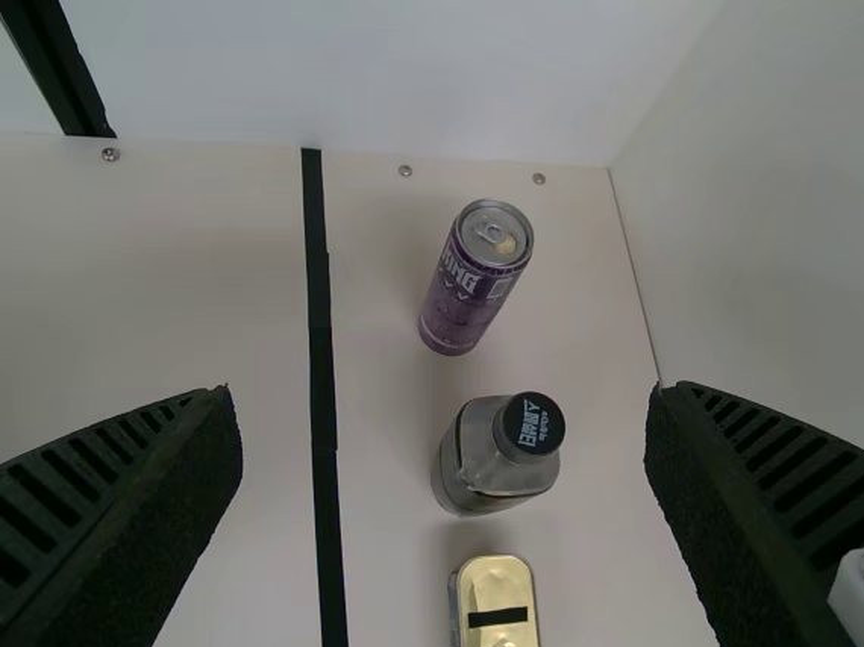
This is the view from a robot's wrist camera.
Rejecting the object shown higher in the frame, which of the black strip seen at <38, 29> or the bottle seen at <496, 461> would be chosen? the bottle
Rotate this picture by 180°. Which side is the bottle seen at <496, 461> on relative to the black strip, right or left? left
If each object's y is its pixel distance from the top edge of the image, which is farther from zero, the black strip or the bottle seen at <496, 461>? the bottle
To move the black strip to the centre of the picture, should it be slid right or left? right
